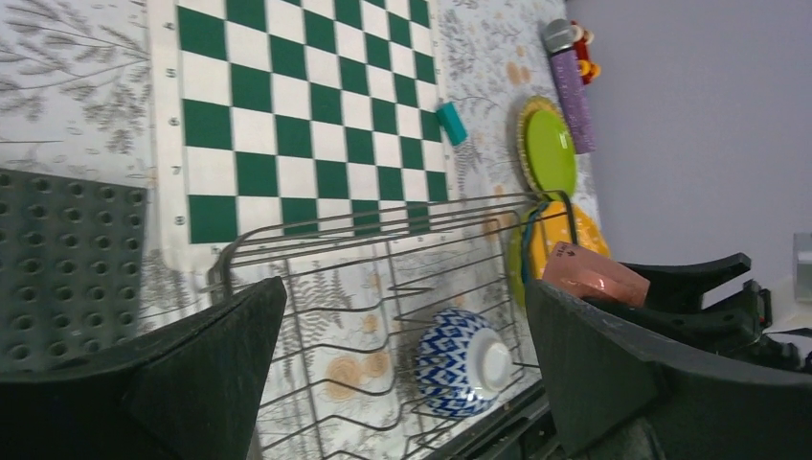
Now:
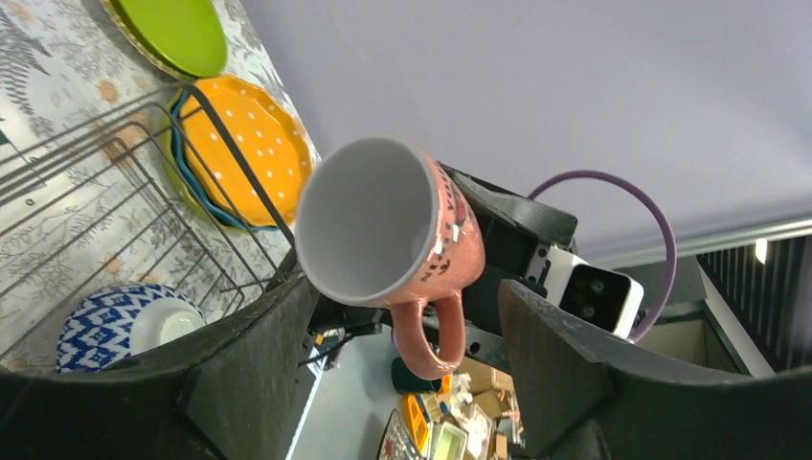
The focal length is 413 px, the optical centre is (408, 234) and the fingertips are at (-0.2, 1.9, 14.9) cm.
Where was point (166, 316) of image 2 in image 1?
[489, 344]
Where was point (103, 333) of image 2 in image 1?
[450, 344]
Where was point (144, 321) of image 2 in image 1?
[475, 343]
